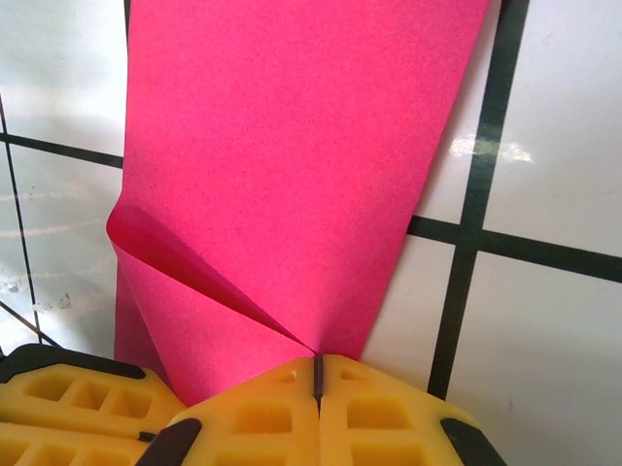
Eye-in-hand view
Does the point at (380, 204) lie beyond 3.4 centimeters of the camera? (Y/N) Y
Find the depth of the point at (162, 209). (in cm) approximately 11.5 centimeters
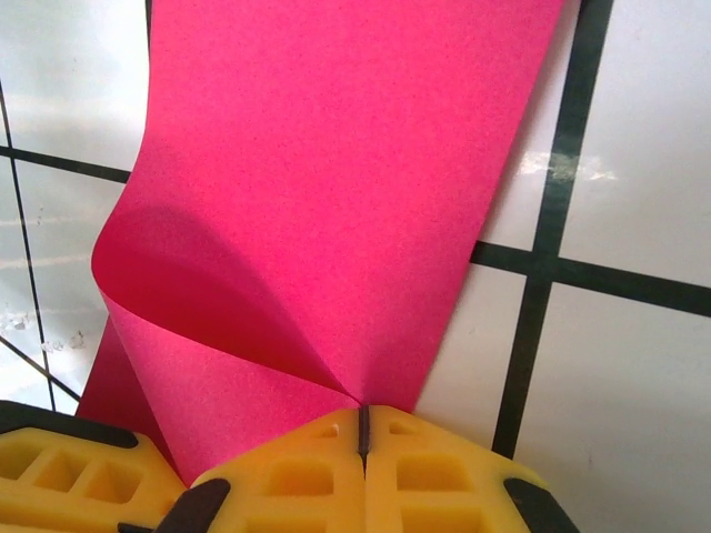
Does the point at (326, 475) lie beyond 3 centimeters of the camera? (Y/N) Y
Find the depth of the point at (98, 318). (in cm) approximately 16.0 centimeters
